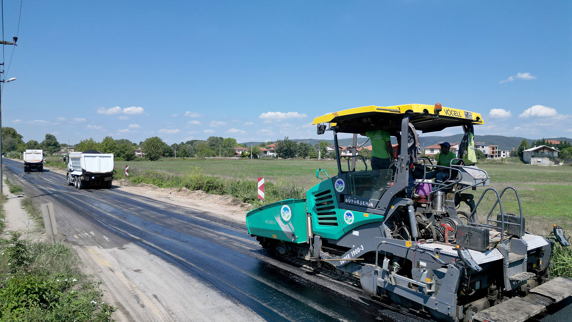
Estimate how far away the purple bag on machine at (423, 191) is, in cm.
497.3
